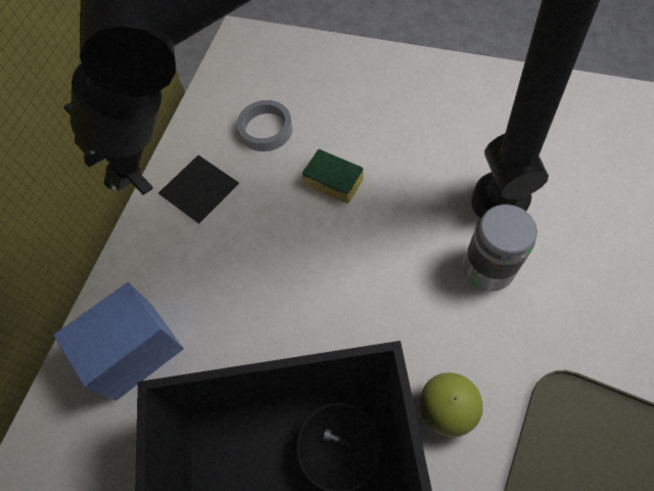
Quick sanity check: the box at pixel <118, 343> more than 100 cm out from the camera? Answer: no
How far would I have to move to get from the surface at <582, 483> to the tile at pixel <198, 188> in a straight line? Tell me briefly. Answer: I get 71.6 cm.
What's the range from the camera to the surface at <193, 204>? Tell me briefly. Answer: 89.1 cm from the camera.
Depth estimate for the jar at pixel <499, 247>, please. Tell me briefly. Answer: That's 67.8 cm.
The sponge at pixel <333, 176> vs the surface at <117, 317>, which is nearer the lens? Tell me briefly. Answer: The surface at <117, 317> is closer to the camera.
